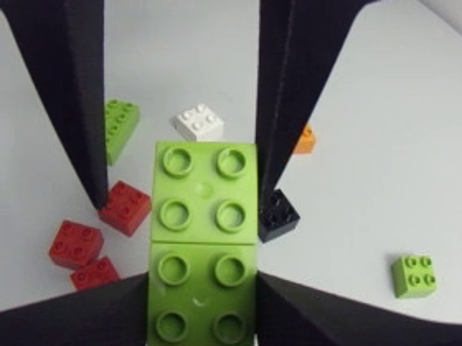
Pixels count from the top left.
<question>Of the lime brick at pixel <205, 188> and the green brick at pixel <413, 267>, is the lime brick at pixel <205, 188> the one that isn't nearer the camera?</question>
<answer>No</answer>
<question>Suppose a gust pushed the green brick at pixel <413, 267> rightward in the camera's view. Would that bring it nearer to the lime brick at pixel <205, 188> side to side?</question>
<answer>No</answer>
